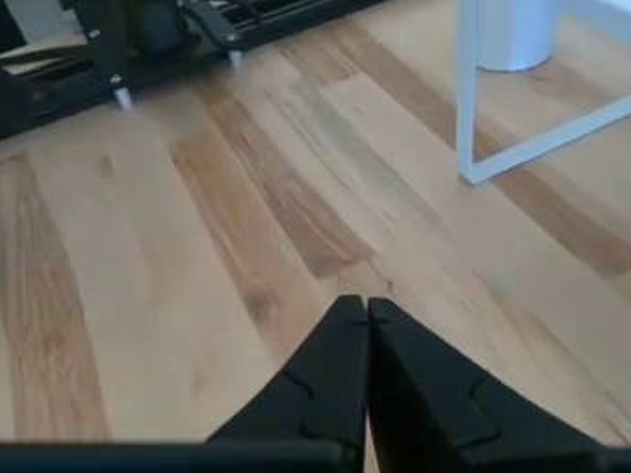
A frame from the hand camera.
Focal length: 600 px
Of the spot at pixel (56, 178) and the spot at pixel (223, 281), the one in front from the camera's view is the spot at pixel (223, 281).
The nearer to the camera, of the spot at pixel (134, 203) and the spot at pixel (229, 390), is the spot at pixel (229, 390).
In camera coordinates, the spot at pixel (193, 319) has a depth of 34 cm.
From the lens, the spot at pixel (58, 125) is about 51 cm away.
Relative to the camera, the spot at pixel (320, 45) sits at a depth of 54 cm.
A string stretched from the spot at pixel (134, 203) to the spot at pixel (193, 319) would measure 12 cm.
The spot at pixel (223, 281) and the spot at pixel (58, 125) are 26 cm apart.
